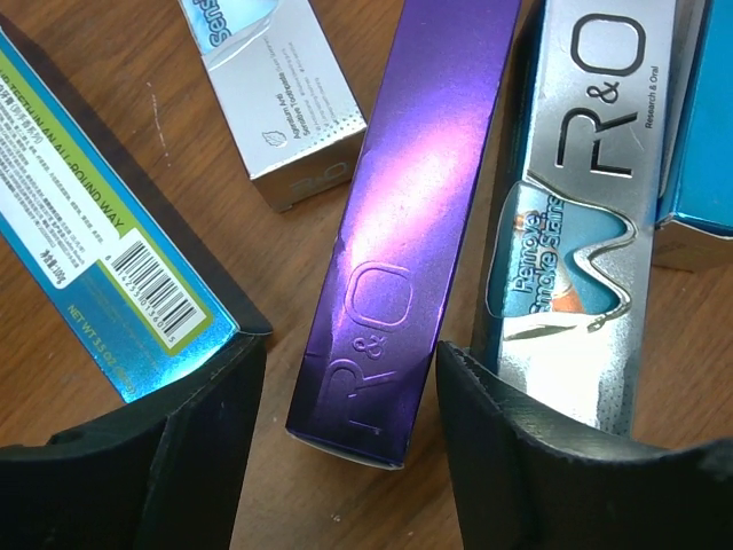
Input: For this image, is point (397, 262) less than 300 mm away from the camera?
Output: Yep.
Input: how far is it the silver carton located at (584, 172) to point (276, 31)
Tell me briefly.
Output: Looks like 125 mm.
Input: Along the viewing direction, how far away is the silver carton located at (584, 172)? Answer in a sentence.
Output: I'd estimate 154 mm.
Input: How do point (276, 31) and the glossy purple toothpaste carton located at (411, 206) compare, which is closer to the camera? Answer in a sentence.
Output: The glossy purple toothpaste carton located at (411, 206) is closer to the camera.
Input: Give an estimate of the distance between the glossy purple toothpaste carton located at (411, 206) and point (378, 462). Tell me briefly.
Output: About 81 mm, straight-line.
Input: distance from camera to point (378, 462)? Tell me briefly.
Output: Roughly 137 mm.
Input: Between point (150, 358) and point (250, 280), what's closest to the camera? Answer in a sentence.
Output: Point (150, 358) sits closer.
